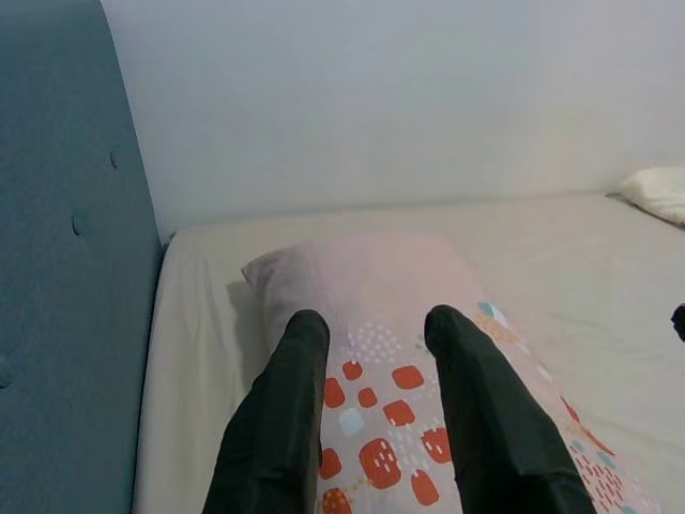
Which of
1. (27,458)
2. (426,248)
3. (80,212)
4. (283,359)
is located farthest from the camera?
(426,248)

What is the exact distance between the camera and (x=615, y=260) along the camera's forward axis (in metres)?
0.954

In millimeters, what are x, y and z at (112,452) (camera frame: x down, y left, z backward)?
(218, 259, -475)

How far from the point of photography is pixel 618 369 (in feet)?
2.286

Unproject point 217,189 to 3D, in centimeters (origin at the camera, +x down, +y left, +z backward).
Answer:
(-14.1, 28.0, -93.4)

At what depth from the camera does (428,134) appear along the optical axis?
1.014 meters

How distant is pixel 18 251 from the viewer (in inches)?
12.65

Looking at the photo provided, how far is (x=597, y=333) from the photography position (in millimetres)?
767

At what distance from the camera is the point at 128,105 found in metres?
0.785

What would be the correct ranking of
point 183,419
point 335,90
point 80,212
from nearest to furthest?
1. point 80,212
2. point 183,419
3. point 335,90

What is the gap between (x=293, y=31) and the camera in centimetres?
82.3

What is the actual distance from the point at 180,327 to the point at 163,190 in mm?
331

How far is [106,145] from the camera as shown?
1.978 feet

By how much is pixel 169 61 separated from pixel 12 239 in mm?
591

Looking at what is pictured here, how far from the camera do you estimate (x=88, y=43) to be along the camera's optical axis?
22.84 inches

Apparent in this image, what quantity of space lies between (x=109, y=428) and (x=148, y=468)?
0.093 meters

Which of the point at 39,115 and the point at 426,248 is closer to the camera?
the point at 39,115

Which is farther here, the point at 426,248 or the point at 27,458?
the point at 426,248

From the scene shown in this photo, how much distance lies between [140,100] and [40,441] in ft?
2.191

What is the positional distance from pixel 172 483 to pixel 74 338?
0.231 m

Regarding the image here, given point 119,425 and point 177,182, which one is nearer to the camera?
point 119,425

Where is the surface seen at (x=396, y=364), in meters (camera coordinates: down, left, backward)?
(0.120, -0.053, -0.478)

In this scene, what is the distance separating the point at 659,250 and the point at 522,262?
0.365 metres
